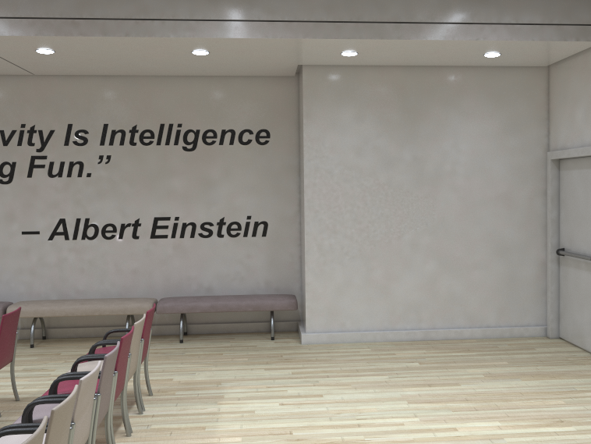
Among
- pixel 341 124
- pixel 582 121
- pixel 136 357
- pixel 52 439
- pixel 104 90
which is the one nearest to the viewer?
pixel 52 439

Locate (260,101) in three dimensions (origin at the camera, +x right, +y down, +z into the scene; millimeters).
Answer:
(-472, -1653, 9478)

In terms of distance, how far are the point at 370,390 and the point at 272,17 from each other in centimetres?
387

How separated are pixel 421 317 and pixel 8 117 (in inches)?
238

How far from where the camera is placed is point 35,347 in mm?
8895

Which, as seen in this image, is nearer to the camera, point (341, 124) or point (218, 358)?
point (218, 358)

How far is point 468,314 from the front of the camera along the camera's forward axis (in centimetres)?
889

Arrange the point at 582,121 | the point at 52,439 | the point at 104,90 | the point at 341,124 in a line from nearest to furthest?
the point at 52,439 → the point at 582,121 → the point at 341,124 → the point at 104,90

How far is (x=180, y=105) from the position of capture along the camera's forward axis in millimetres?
9433

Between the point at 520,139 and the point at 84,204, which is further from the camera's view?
the point at 84,204

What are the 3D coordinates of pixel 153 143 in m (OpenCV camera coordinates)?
(-1.92, -1.05, 9.44)

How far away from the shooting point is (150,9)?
7019 mm

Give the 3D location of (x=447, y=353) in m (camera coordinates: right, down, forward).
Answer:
(1.80, 1.55, 8.12)

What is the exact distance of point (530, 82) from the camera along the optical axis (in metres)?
8.79

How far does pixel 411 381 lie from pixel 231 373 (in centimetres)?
192

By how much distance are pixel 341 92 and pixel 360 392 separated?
3.87 m

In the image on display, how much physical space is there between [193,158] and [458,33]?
13.1 feet

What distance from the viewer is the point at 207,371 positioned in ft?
24.7

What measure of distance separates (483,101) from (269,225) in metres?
3.30

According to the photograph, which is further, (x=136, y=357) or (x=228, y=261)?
(x=228, y=261)

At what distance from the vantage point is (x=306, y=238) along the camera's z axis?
344 inches

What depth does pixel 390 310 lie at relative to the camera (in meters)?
8.84

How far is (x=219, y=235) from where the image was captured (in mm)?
9536
